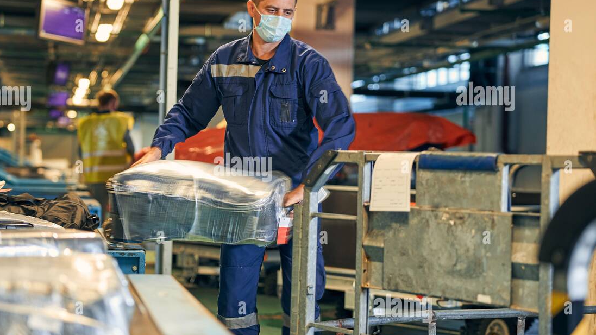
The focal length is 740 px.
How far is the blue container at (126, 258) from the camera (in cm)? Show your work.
Edge pixels: (108, 252), (145, 252)
Physical span ~ 16.1 cm
Span in the image = 145 - 108 = 37 px
Distance from the camera = focal length * physical span / span in the image = 740 * 16.1 / 37 = 322.0 cm
